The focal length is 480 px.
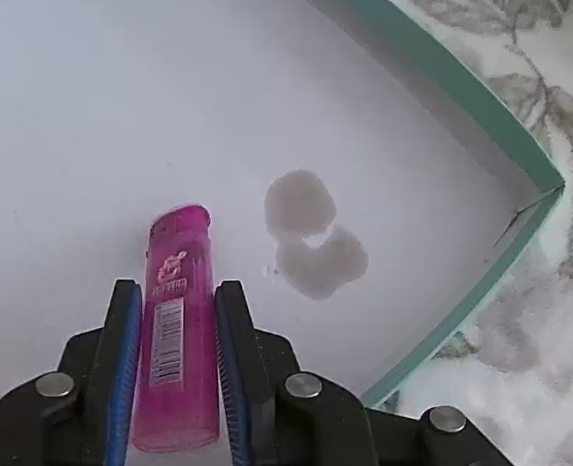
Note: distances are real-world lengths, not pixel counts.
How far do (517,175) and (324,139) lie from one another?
2.81 inches

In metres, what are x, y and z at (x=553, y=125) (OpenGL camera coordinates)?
(0.113, 0.039, -0.173)

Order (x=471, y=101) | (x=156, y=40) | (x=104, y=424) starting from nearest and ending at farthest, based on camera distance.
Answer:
(x=104, y=424) → (x=471, y=101) → (x=156, y=40)

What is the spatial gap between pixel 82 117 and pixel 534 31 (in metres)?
0.20

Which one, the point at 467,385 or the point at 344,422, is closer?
the point at 344,422

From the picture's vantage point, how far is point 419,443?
0.08 metres

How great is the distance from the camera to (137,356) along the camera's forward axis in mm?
104

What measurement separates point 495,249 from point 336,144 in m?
0.07

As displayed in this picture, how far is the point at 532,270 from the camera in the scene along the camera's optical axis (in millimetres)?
160

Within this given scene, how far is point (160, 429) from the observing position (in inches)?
3.69

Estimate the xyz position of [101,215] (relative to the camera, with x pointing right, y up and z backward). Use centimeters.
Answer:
(-6.4, 0.5, -15.7)

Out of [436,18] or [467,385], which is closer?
[467,385]

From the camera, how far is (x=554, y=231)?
0.16 metres

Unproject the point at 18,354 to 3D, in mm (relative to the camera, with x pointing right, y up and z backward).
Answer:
(-91, -46, -146)

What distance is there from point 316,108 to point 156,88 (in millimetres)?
61

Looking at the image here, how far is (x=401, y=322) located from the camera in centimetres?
15.4

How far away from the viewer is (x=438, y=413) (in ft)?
0.26

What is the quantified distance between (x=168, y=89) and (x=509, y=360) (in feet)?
0.53

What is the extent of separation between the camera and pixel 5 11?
17.4 centimetres

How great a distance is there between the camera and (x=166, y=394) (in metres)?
0.10

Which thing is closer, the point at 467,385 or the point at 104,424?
the point at 104,424

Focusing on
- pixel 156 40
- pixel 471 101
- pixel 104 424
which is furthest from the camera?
pixel 156 40

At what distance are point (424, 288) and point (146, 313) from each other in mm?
91
